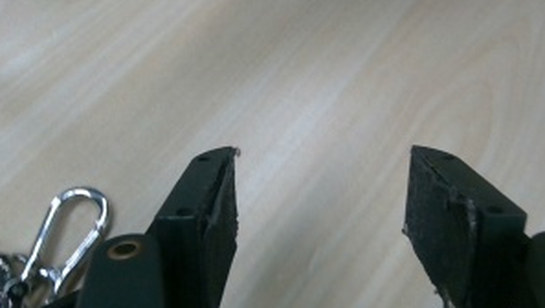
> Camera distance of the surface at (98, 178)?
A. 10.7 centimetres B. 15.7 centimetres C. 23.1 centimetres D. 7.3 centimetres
B
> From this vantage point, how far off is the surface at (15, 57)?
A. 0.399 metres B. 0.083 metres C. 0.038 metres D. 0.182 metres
D
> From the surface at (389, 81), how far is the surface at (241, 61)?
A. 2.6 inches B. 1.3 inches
A
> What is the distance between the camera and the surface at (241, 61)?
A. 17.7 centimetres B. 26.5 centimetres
A
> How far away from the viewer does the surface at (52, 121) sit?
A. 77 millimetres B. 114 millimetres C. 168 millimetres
C
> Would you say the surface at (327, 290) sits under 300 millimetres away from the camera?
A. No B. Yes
B
